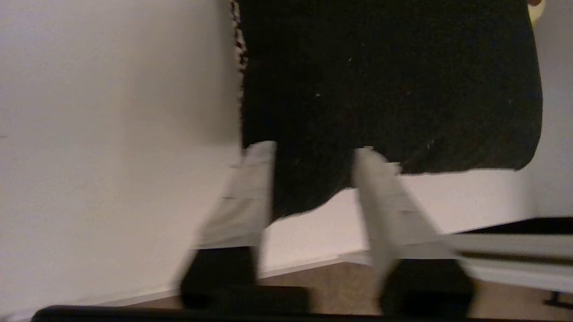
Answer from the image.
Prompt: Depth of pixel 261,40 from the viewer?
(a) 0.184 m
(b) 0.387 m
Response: a

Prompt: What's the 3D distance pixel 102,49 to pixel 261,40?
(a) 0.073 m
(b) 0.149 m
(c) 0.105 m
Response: c

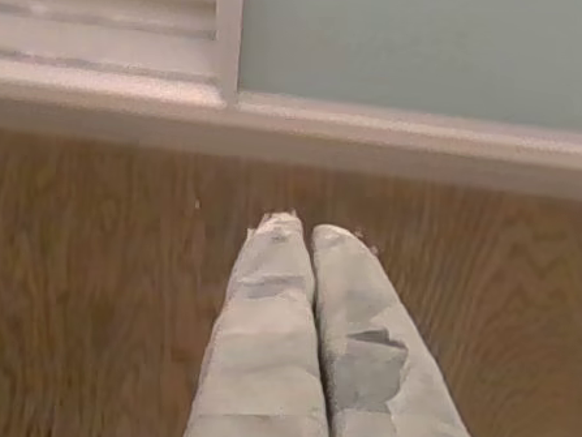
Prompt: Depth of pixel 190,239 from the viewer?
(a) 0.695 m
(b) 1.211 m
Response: a

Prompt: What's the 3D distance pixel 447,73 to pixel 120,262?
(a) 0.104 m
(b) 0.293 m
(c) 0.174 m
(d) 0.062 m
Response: b

